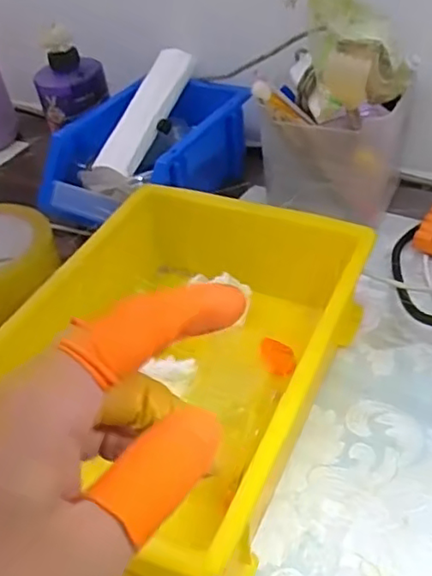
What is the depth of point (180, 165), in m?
0.515
